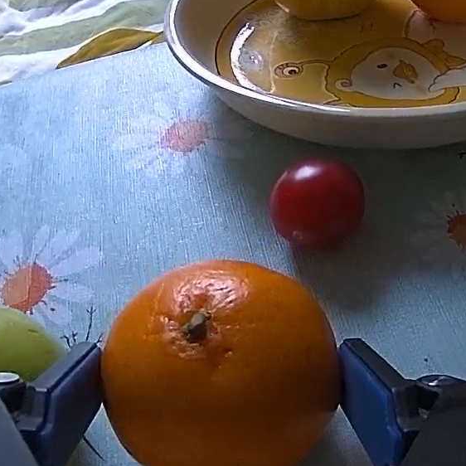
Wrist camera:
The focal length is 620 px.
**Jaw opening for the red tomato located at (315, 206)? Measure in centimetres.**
3 cm

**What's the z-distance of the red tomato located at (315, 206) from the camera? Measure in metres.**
0.20 m

